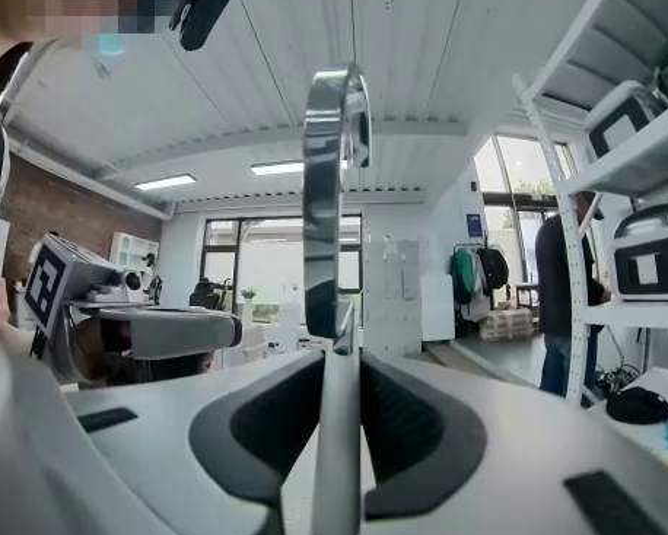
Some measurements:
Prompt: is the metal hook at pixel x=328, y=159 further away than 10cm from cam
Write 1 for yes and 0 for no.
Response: 0

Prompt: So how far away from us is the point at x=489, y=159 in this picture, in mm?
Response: About 3275mm.

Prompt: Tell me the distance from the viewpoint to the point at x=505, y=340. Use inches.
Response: About 91.4in.

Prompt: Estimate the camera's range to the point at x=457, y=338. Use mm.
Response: About 2758mm.

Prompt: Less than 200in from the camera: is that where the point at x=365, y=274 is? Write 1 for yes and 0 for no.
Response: 1

